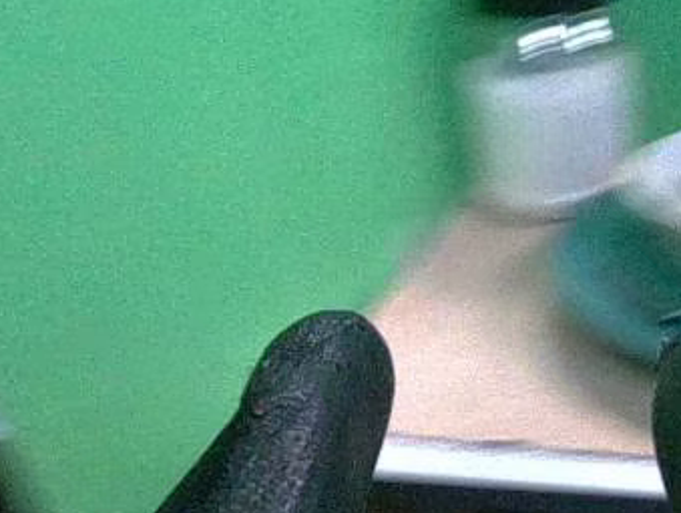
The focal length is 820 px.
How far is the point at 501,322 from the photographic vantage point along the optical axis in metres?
0.412

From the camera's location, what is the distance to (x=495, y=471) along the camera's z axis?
0.336 metres

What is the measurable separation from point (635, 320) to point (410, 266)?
0.168 metres

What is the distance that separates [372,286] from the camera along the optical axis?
0.455 m

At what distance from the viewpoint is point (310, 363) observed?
82 millimetres

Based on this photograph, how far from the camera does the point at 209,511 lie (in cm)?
6.5

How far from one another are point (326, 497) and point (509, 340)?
34.1 centimetres

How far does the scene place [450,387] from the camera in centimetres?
37.9

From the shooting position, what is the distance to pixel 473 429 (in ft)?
1.156

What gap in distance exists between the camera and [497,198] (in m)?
0.494

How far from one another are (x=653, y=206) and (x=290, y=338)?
0.918 feet

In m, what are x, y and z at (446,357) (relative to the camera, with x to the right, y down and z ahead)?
(0.053, 0.050, 0.399)

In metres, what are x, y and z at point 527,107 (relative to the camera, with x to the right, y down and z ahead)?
(0.107, -0.085, 0.460)

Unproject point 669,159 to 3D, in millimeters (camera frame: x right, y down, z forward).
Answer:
(152, -45, 361)

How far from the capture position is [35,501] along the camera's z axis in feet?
0.899
